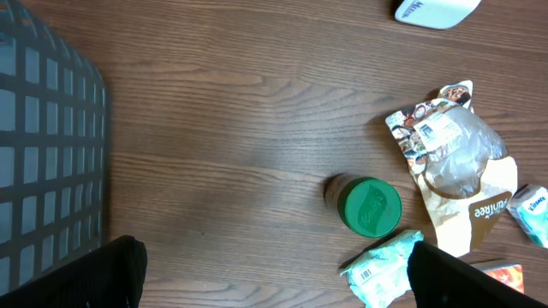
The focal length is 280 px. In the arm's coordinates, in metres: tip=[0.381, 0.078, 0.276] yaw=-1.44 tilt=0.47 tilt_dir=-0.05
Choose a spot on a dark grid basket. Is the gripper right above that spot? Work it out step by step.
Dark grid basket: at (54, 92)
Spot straight below the gripper: (255, 181)
Gap right in the image ≈ -0.163 m
Gap up in the image ≈ 0.082 m
Image right, in the arm's axes = (cos(yaw), sin(yaw)) = (cos(-1.44), sin(-1.44)) = (0.130, -0.991)
Image up, in the arm's axes = (-sin(yaw), cos(yaw)) = (0.991, 0.130)
Move = gap right × image right + gap up × image up = -0.163 × (0.130, -0.991) + 0.082 × (0.991, 0.130) = (0.060, 0.172) m
New position = tip + move = (0.381, 0.078) + (0.060, 0.172) = (0.441, 0.250) m
Distance to move = √(0.060² + 0.172²) = 0.182 m
Lined up (within 0.02 m)? 0.182 ≥ 0.02, so no
